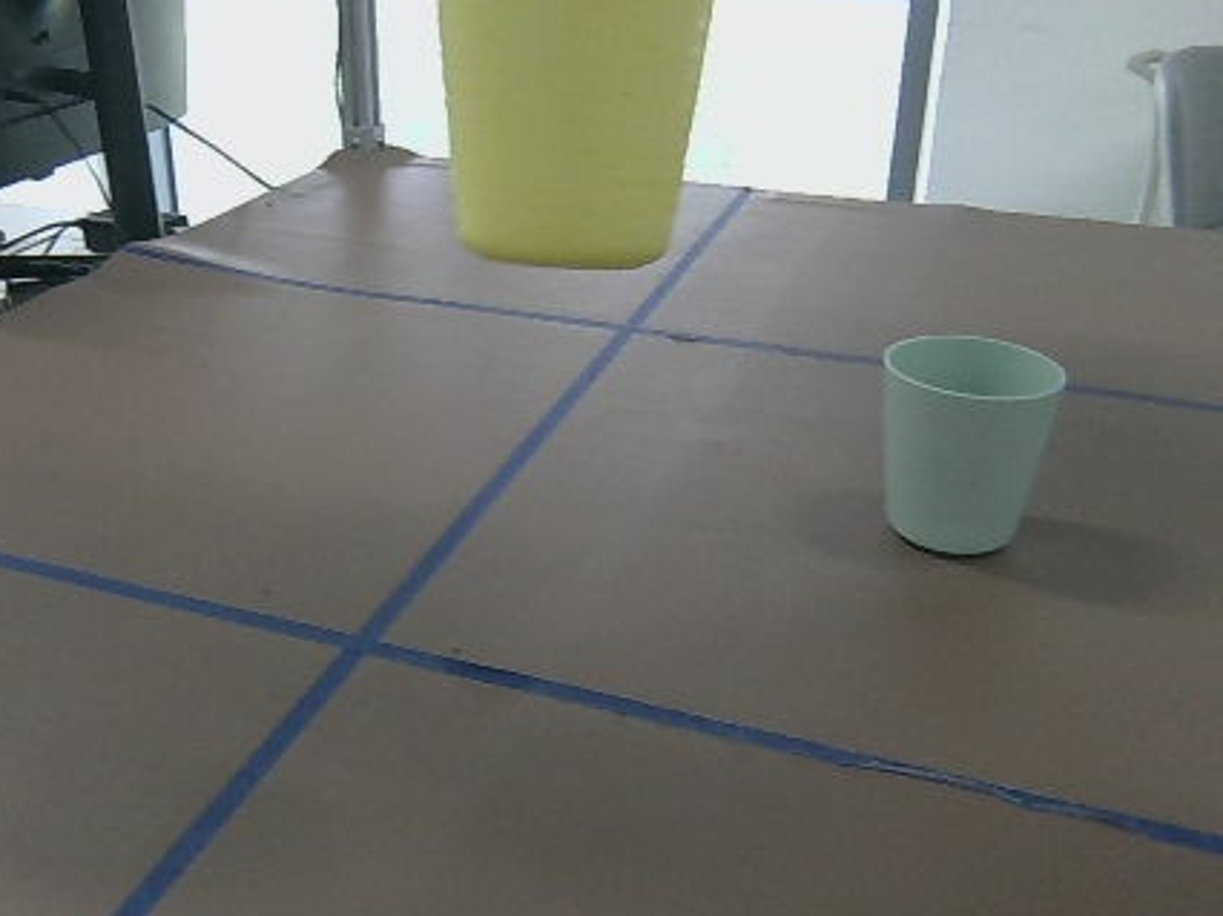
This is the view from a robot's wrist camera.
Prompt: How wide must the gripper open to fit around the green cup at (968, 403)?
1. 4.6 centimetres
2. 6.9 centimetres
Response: 2

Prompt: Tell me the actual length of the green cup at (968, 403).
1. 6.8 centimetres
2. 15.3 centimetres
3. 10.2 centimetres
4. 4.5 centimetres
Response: 3

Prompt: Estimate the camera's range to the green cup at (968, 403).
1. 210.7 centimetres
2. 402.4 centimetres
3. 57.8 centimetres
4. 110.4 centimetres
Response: 3

